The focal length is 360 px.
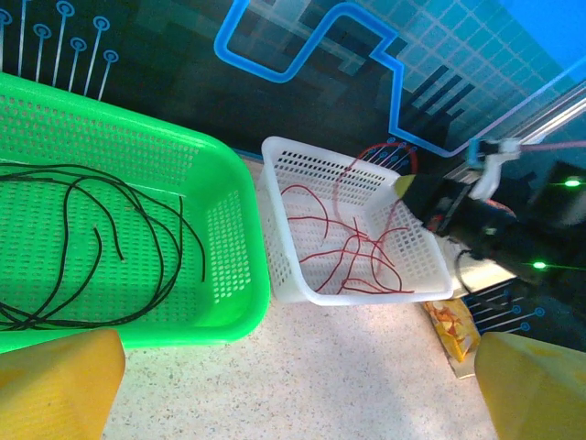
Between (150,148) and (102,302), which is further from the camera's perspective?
(150,148)

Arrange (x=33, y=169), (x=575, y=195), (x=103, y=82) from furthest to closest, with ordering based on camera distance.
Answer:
(x=103, y=82)
(x=33, y=169)
(x=575, y=195)

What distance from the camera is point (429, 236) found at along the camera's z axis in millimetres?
655

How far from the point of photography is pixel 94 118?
0.392m

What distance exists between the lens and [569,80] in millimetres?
672

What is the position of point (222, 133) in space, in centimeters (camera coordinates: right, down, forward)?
(-12.2, -14.9, 61.5)

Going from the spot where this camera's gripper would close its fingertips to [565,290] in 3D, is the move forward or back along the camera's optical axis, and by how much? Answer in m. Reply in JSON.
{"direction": "forward", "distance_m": 0.230}

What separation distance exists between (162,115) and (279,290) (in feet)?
1.067

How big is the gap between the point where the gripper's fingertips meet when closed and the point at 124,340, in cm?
24.4

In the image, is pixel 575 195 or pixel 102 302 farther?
pixel 102 302

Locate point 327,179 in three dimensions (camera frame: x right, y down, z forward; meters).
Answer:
(0.062, -0.073, 0.648)

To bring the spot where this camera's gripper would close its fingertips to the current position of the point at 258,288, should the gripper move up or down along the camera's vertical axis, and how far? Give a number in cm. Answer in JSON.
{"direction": "down", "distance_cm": 4.2}

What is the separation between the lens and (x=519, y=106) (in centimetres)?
71.3

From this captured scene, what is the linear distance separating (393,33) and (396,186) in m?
0.237

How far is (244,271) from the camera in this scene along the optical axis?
0.415m

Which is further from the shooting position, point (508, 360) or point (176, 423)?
point (176, 423)

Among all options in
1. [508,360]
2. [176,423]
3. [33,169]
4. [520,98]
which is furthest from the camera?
[520,98]

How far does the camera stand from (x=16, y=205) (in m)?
0.377

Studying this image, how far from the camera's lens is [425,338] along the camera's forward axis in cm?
66.6

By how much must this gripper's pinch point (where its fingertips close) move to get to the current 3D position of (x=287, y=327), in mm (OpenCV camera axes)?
(-8, 119, 412)

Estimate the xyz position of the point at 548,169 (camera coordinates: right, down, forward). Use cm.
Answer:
(53.5, -10.5, 73.9)

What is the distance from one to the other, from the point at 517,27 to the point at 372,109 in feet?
0.819

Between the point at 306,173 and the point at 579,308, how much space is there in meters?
0.413

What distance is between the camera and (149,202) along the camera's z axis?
1.551 feet

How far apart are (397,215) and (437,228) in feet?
0.997

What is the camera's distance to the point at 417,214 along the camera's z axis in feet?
1.411

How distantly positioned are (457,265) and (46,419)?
26.55 inches
